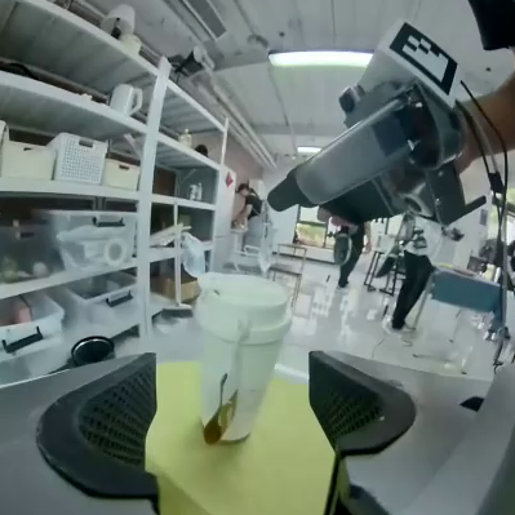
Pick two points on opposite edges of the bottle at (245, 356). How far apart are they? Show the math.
Actual span ≈ 6.9 cm
Edges: (201, 356), (278, 356)
Apparent span = 278 - 201 = 77 px
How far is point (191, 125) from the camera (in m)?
1.799
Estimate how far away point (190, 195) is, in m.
1.995
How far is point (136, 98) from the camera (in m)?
0.966
